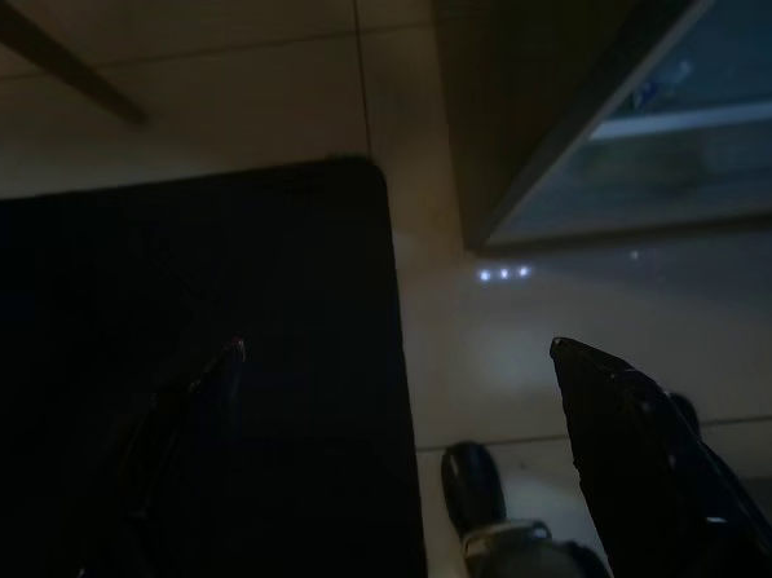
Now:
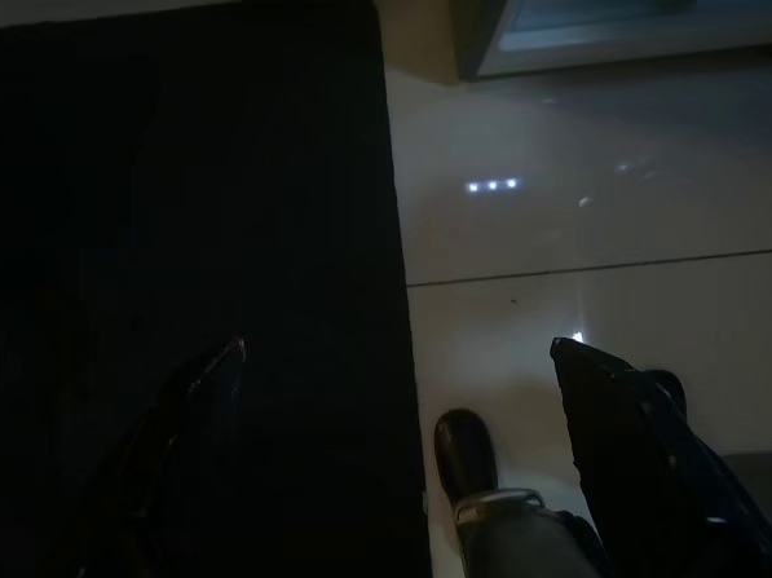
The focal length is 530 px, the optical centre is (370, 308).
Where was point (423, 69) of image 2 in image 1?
[430, 235]
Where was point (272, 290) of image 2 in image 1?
[274, 458]
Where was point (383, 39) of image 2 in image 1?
[391, 206]
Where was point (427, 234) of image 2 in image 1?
[434, 402]
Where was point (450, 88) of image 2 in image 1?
[457, 254]
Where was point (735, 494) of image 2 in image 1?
on the gripper
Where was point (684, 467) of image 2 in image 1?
on the gripper
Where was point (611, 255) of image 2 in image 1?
hidden
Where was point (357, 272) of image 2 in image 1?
[362, 441]
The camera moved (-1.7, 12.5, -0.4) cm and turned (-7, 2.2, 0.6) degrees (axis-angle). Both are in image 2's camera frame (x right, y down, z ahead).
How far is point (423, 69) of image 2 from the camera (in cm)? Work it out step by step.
Same point in image 1: (430, 235)
Lens distortion: small
With the camera's turn undone = (430, 235) rotated by (7, -2.2, -0.6) degrees = (410, 167)
Parallax in y = 167 - 69 = 98 px
Pixels from centre = 167 - 308 = -141 px
Depth = (focal length * move down - pixels from centre * move ahead) / parallax = (530 * 12.5 - (-141) * (-0.4)) / 98 = (6625 - 56.4) / 98 = 6568.6 / 98 = 67.0 cm
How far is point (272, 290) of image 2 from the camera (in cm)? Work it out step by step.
Same point in image 1: (274, 458)
Lens distortion: small
With the camera's turn undone = (274, 458) rotated by (7, -2.2, -0.6) degrees = (257, 392)
Parallax in y = 392 - 290 = 102 px
Pixels from centre = 392 - 308 = 84 px
Depth = (focal length * move down - pixels from centre * move ahead) / parallax = (530 * 12.5 - 84 * (-0.4)) / 102 = (6625 - (-33.6)) / 102 = 6658.6 / 102 = 65.3 cm
